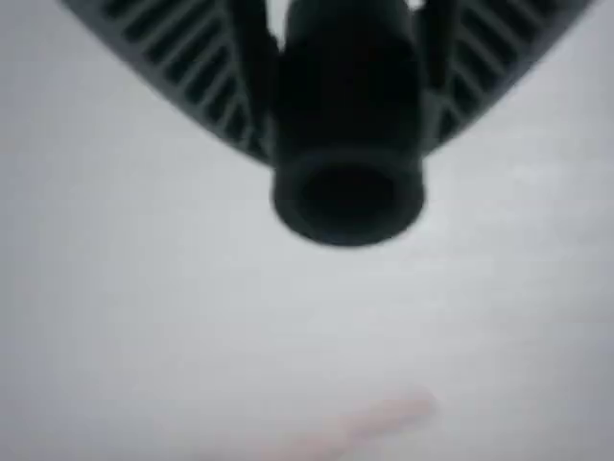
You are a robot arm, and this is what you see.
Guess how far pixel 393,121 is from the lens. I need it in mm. 61
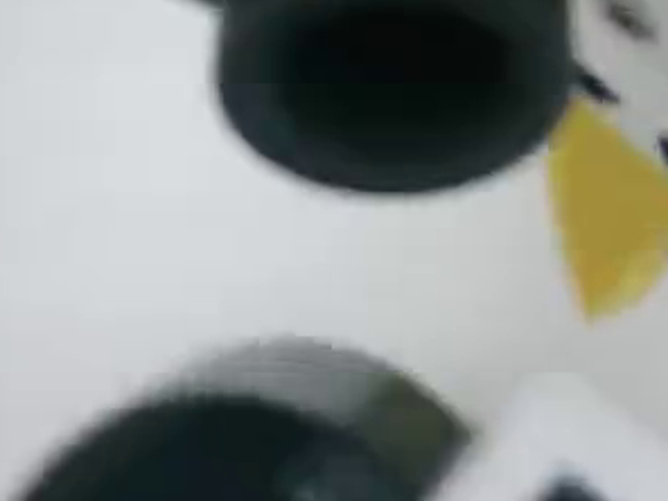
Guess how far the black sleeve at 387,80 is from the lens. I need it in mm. 90
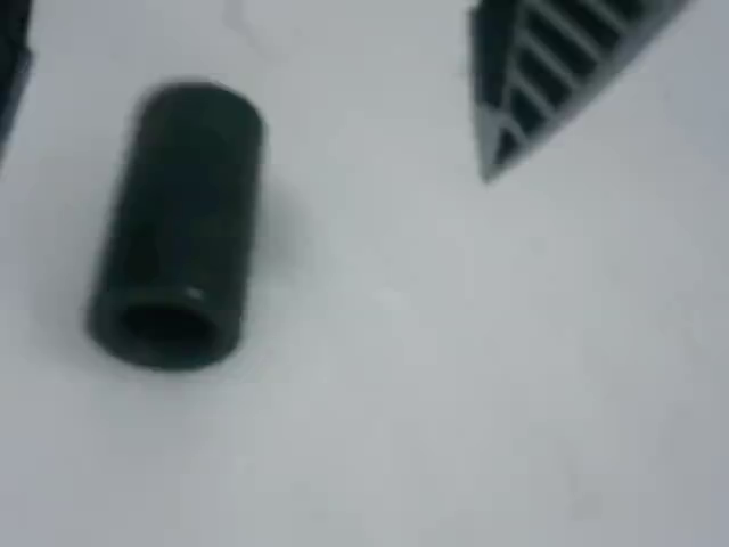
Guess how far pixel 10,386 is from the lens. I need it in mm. 174
